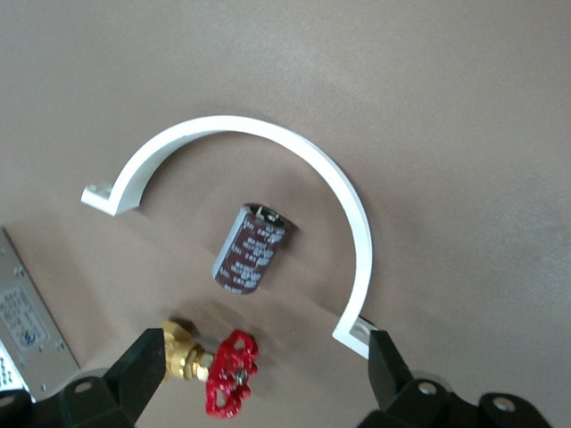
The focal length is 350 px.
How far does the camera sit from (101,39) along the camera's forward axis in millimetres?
210

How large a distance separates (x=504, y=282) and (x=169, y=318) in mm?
216

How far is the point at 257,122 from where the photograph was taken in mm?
179

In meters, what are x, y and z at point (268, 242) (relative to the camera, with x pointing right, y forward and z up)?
(-0.011, 0.189, -0.014)

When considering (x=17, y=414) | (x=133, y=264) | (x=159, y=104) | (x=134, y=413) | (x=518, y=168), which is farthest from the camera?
(x=133, y=264)

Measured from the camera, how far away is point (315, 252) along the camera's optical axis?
0.211 meters

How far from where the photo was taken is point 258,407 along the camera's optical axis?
247 mm

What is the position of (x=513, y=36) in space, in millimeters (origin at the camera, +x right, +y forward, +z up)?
(108, 164, 87)

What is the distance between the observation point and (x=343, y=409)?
231mm

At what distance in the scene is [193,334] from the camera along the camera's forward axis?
0.245 meters

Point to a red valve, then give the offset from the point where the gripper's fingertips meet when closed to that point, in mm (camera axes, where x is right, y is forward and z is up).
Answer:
(230,375), offset (-23, 35, -29)

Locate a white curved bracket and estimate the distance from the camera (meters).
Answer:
(268, 135), 0.179 meters

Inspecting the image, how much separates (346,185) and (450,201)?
0.059 meters

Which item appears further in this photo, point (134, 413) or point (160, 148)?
point (160, 148)

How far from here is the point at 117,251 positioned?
0.798 feet

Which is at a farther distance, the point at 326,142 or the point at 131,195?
the point at 131,195

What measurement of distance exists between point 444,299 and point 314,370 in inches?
3.78

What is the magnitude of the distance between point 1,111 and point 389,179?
0.869 ft

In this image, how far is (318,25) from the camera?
0.597 feet
